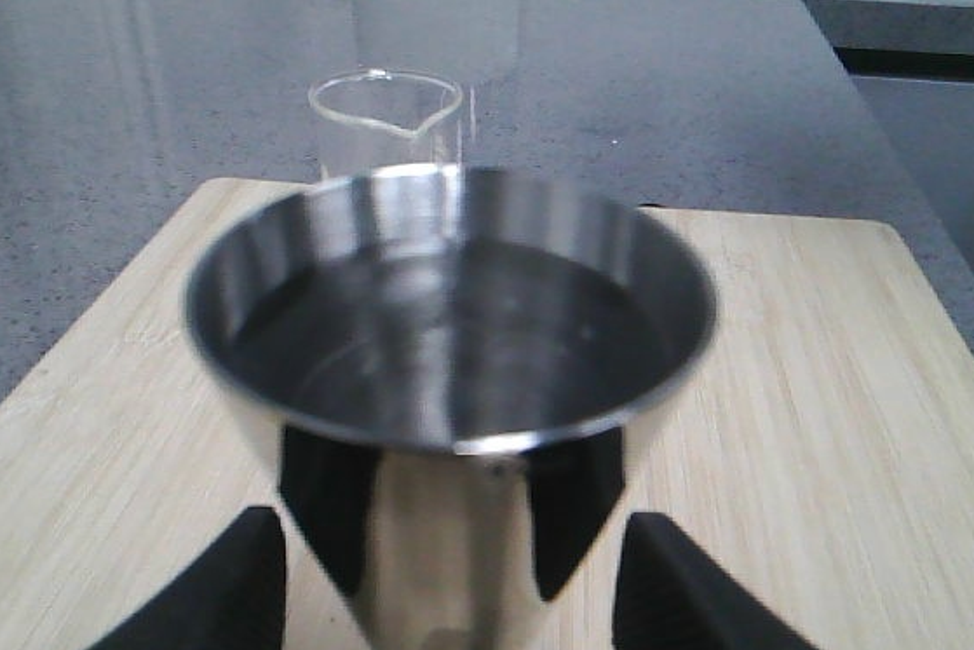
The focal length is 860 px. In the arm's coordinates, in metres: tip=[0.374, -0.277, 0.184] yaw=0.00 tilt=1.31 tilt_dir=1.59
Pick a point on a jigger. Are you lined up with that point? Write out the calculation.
Jigger: pixel (446, 396)
Going straight down, the gripper lands at: (454, 568)
Gap right in the picture ≈ 0.001 m
Gap up in the picture ≈ -0.006 m, ignoring height (the point only appears above the landing spot because of the viewpoint)
Picture right, in the arm's axes = (cos(yaw), sin(yaw)) = (cos(0.00), sin(0.00)) = (1.000, 0.000)
Picture up, in the arm's axes = (-sin(yaw), cos(yaw)) = (0.000, 1.000)
Move = gap right · picture right + gap up · picture up = 0.001 · (1.000, 0.000) + (-0.006) · (0.000, 1.000) = (0.001, -0.006) m
Target = tip + move = (0.374, -0.277) + (0.001, -0.006) = (0.375, -0.283) m
Distance to move = √(0.001² + (-0.006)²) = 0.006 m
Lined up (within 0.02 m)? 0.006 < 0.02, so yes
